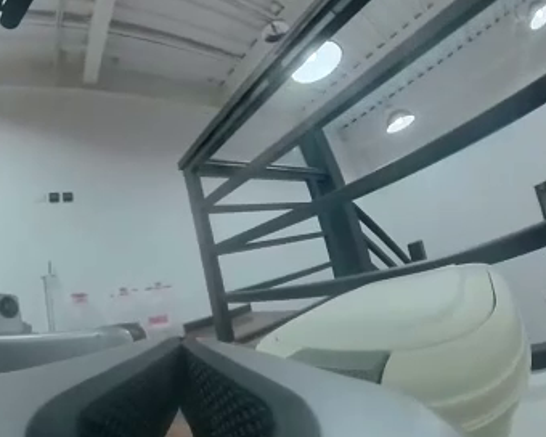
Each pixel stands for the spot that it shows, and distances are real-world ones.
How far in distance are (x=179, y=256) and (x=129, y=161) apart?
1136mm

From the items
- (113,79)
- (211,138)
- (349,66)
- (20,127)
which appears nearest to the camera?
(211,138)

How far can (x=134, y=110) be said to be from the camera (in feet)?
7.84

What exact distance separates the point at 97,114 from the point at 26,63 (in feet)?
4.05

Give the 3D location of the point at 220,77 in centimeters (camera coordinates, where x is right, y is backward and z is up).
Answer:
(-69.3, -344.4, 220.9)

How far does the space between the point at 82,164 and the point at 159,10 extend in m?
2.04

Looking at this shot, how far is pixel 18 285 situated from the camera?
1.16 m

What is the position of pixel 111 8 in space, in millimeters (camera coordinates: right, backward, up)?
(-1360, -1522, 2082)

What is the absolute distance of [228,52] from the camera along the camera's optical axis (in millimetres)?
3088

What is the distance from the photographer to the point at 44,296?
4.239ft

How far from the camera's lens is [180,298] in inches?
83.07

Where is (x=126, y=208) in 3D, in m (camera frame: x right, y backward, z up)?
(-1.367, -1.998, 0.097)

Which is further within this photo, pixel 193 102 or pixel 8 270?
pixel 193 102

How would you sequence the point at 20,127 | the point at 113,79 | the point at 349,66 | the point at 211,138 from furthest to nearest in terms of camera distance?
1. the point at 349,66
2. the point at 113,79
3. the point at 20,127
4. the point at 211,138

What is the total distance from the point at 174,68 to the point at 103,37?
1216mm

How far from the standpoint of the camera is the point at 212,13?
243.1 centimetres

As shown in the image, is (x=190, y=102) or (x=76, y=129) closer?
(x=76, y=129)

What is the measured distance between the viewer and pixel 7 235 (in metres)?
1.18

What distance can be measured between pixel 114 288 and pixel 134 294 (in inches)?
7.11

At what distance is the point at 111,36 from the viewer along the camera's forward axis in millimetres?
1980

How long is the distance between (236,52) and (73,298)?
3728 mm

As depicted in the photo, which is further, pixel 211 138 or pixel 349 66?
pixel 349 66

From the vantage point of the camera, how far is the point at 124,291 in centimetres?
175.5
